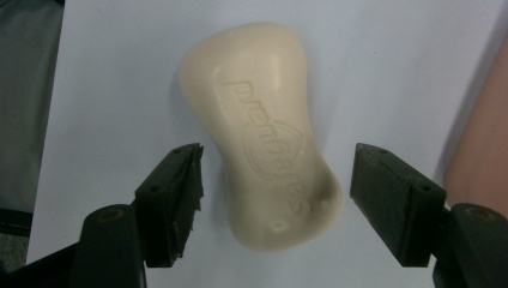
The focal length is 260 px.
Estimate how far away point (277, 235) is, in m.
0.12
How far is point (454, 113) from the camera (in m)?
0.14
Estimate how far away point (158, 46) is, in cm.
12.0
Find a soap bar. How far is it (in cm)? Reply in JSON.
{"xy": [291, 193], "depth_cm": 12.4}
